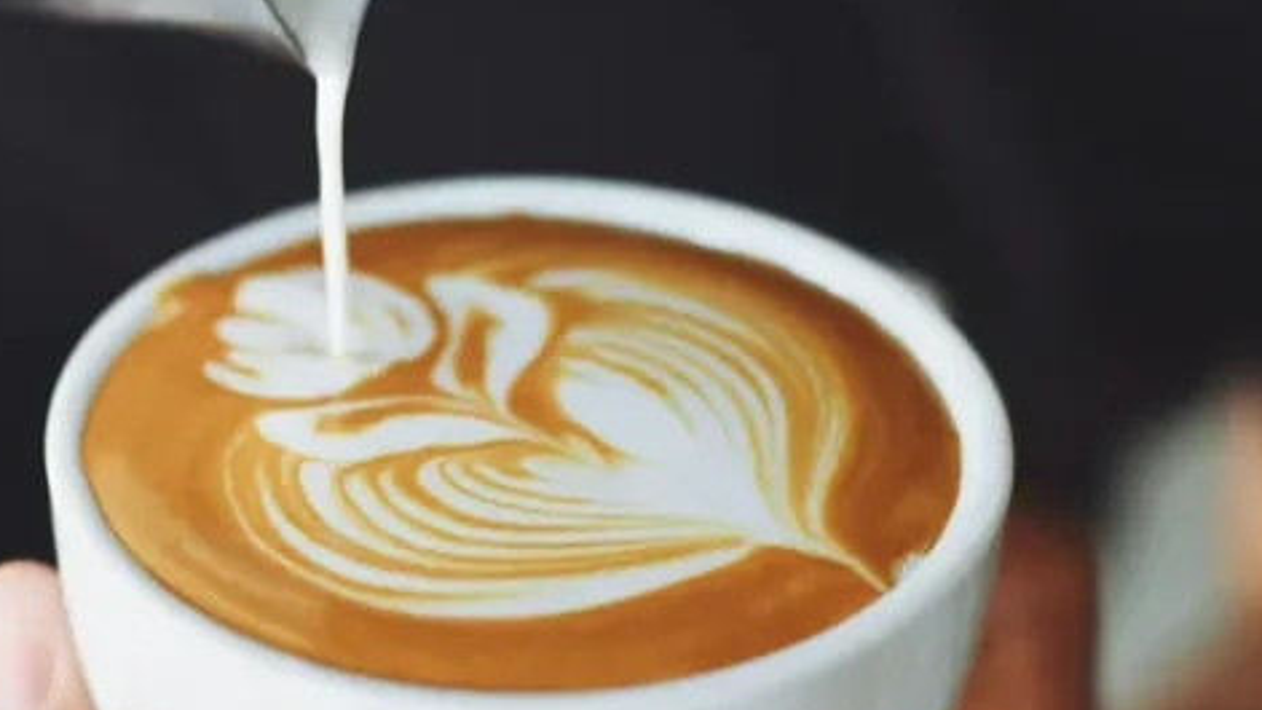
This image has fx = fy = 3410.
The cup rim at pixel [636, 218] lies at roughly 43.2 cm from the camera.
